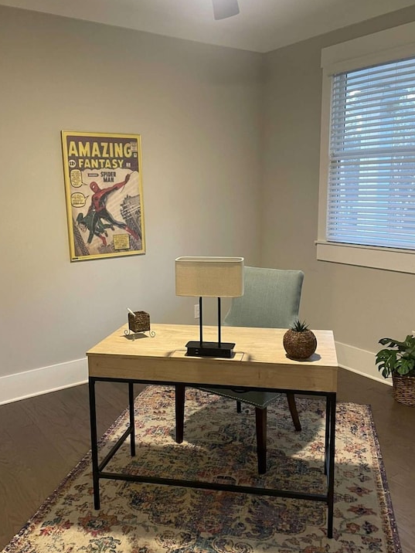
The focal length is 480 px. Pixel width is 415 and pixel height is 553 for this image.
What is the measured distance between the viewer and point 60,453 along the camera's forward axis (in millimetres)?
2653

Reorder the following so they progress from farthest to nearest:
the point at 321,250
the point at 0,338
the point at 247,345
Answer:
the point at 321,250 > the point at 0,338 > the point at 247,345

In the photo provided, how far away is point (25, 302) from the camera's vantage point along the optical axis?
11.0 feet

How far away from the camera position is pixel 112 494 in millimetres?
2269

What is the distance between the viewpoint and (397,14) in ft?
10.6

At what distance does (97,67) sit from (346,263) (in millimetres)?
2378

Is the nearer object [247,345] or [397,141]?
[247,345]

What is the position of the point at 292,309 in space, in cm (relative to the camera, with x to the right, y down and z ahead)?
(50, 20, 284)

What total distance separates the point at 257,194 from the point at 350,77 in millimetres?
1275

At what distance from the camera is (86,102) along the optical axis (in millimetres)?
3430

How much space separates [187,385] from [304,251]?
240 centimetres

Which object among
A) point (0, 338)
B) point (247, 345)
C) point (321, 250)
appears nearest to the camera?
point (247, 345)

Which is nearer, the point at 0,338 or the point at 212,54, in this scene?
the point at 0,338

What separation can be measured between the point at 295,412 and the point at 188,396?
0.88 m

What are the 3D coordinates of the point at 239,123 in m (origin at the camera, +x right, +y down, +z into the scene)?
(0.29, -1.35, 4.25)

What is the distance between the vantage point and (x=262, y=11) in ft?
11.4

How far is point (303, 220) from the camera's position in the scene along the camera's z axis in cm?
412

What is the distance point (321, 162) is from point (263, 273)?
54.5 inches

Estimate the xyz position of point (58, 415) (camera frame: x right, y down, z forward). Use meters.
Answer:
(-0.98, 0.92, 3.12)

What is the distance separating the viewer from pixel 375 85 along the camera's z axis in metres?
3.43

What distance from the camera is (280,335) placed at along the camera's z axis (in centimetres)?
233

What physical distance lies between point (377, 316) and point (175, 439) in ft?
5.97
